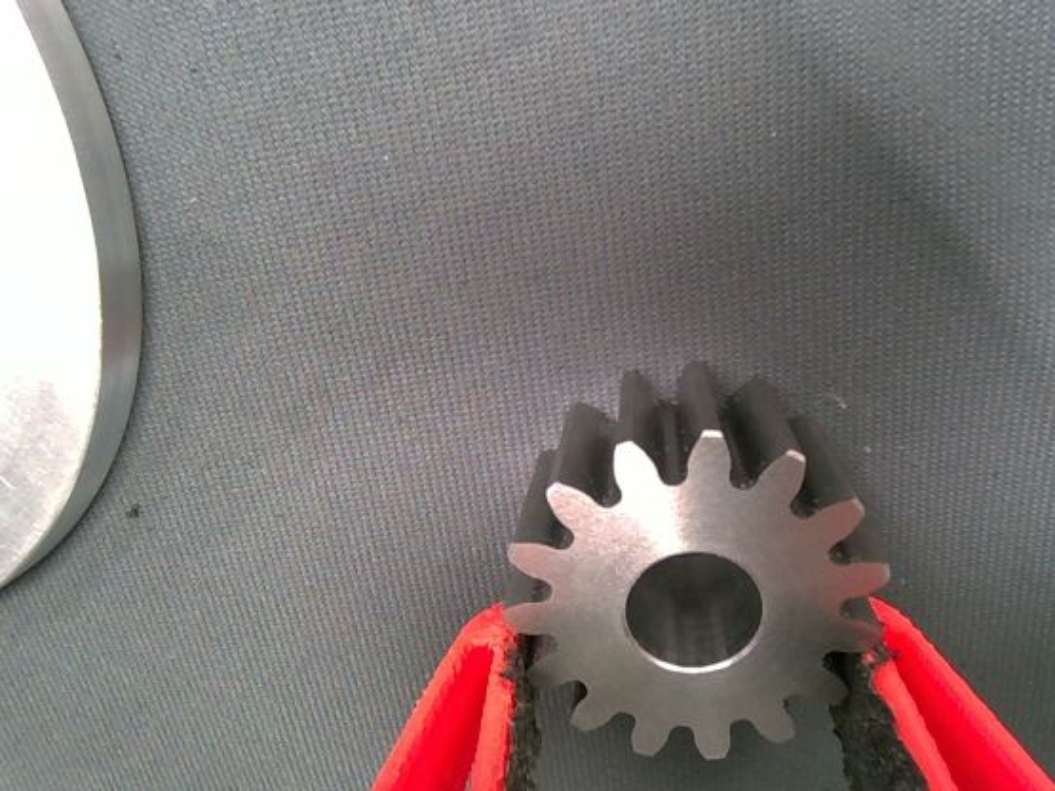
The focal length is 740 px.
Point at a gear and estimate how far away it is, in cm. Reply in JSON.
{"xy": [677, 531], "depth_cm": 7.6}
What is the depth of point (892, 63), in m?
0.079
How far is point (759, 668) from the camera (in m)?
0.081
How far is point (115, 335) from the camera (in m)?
0.088
